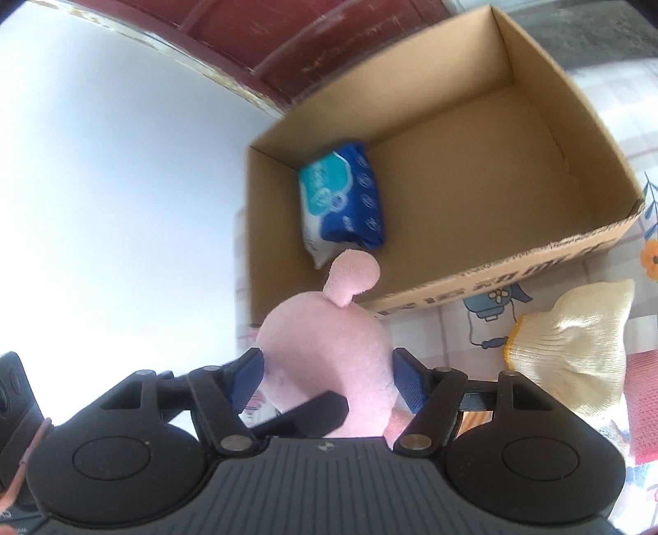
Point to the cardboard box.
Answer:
(513, 263)

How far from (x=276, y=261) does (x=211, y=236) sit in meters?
0.579

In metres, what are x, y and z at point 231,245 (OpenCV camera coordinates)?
(-0.277, -0.109, 0.862)

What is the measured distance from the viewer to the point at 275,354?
13.2cm

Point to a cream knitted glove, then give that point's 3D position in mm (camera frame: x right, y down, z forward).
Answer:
[576,345], at (163, 41, 152)

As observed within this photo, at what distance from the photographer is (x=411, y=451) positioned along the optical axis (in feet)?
0.179

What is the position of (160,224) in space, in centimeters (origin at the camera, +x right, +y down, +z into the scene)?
(-43.0, -15.0, 70.5)

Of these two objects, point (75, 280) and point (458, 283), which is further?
point (75, 280)

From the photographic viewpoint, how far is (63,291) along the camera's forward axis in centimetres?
49.1

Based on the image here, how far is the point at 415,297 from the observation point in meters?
0.204

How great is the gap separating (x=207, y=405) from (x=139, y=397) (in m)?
0.023

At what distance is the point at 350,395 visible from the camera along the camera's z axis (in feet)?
0.398

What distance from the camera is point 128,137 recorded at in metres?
0.648

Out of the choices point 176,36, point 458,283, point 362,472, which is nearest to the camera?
point 362,472

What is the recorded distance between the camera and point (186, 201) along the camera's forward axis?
30.48 inches

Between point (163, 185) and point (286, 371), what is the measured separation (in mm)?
791

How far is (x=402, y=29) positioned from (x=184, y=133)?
2.531ft

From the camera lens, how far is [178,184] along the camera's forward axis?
76.2 centimetres

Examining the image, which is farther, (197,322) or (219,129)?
(219,129)
